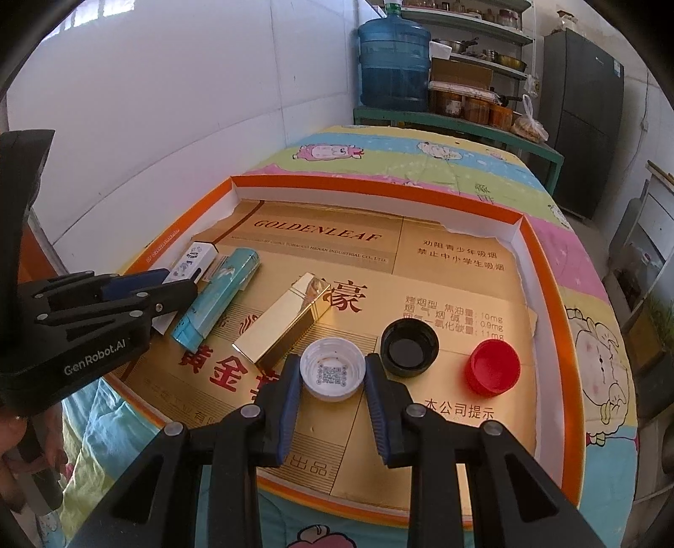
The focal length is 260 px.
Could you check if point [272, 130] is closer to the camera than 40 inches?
yes
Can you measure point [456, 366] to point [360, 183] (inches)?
Best guess: 6.8 inches.
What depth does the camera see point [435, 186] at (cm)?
About 28.4 centimetres from the camera.
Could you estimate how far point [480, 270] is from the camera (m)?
Depth: 0.174 metres.
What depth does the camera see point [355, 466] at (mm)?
99 millimetres, roughly.
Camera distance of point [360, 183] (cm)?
Looks like 21.9 centimetres.
